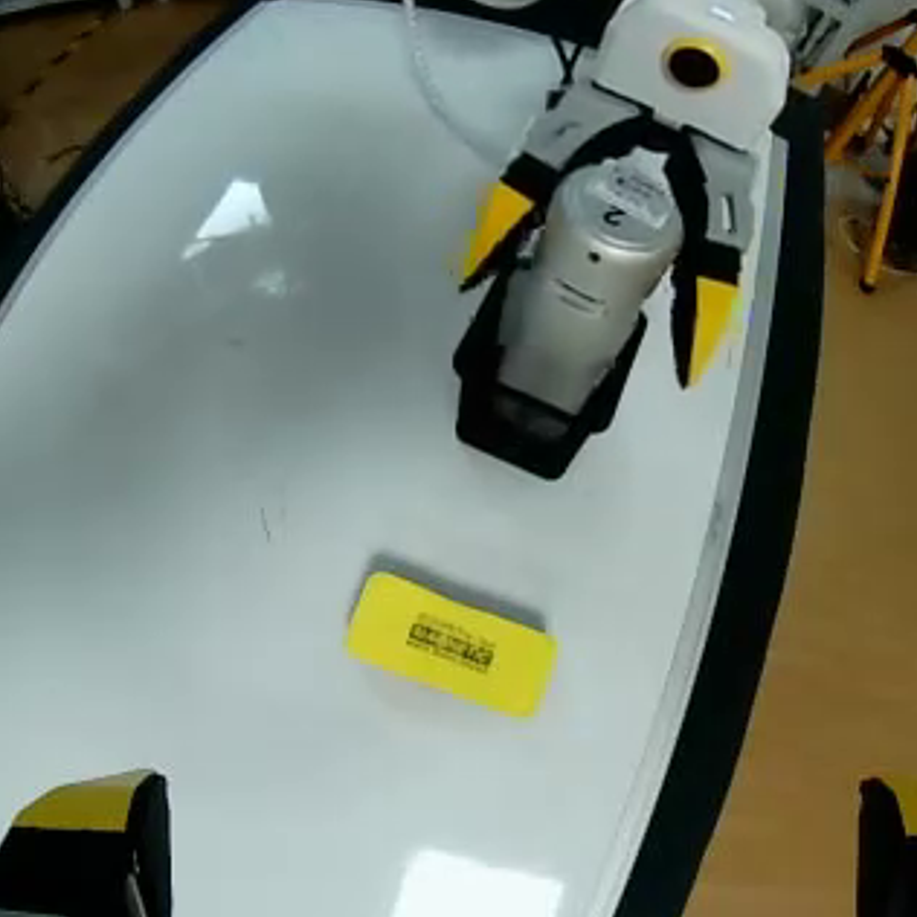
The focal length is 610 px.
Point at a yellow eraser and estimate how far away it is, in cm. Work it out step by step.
Position in the image: (413, 631)
Endpoints: (358, 610), (548, 681)
Size in pixels = √((548 - 358)² + (681 - 610)²) = 203 px
True size ≈ 10.8 cm
Depth = focal length · true size / size in pixels = 610 · 10.8 / 203 = 32.5 cm
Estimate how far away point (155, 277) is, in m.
0.37
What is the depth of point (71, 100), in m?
1.28
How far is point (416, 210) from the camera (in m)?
0.41
